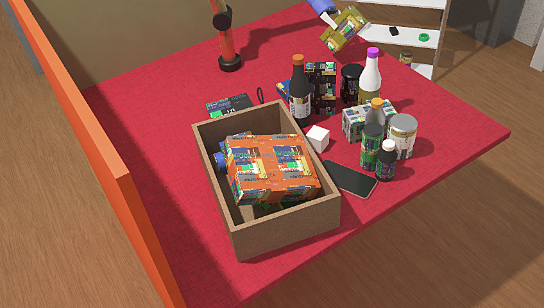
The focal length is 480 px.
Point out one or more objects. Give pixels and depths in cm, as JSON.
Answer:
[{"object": "box", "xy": [269, 169], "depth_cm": 111.0}, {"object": "phone", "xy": [350, 179], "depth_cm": 124.8}, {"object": "can", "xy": [350, 83], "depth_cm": 140.8}]

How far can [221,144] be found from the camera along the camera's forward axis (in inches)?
49.50

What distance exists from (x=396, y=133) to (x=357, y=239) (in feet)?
2.471

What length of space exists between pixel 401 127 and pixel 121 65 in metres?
0.992

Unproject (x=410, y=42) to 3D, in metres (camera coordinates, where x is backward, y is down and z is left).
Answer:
(-2.417, -0.569, -0.706)

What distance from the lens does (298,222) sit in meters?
1.085

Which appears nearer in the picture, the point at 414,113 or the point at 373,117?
the point at 373,117

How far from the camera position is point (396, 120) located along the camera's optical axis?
1247 millimetres

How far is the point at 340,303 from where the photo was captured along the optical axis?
1693 mm

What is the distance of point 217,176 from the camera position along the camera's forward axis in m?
1.298

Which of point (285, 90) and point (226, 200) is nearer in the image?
point (226, 200)

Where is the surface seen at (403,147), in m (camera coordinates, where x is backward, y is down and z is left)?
(-1.258, -0.016, -0.347)

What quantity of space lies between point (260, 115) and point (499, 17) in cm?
189.2

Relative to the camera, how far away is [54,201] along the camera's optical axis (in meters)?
2.134

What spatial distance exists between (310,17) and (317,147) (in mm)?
741

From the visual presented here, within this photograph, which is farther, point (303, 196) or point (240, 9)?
point (240, 9)

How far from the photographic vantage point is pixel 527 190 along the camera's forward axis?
78.12 inches

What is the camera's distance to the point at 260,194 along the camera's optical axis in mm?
1072
